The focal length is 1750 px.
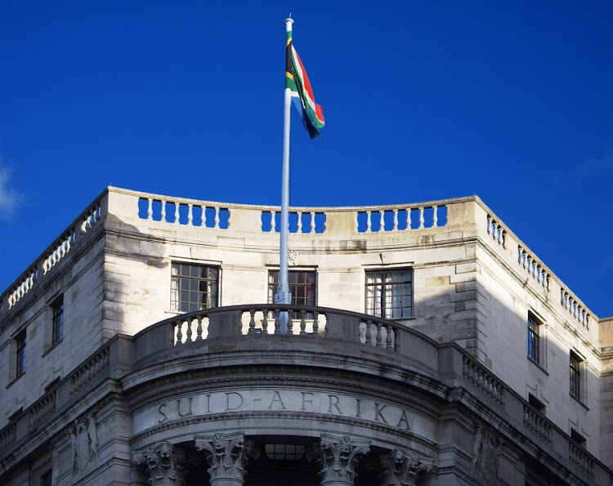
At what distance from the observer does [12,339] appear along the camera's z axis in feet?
194

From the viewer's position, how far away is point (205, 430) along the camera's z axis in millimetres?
46062

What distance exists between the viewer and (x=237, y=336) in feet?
154

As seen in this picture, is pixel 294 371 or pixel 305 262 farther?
pixel 305 262

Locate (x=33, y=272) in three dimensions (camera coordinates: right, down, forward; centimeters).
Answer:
(-918, 99, 5906)

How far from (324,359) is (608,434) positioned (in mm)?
18939

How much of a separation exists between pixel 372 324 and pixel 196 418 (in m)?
6.13

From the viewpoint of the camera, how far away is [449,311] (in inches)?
2132

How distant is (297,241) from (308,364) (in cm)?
1052

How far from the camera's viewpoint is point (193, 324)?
165 ft

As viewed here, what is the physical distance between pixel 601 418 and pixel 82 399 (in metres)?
21.4

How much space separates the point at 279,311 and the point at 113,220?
8.93 m

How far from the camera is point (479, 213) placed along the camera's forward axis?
182 feet

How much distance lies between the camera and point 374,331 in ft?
161

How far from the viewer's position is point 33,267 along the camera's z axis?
59.1 meters

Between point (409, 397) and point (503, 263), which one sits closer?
point (409, 397)

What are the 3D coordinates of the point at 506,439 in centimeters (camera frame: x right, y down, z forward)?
(578, 570, 5072)

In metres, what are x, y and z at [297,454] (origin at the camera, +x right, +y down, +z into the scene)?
(-0.24, 5.91, 48.97)

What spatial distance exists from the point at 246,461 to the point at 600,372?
2059 cm

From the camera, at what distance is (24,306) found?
58.6 metres
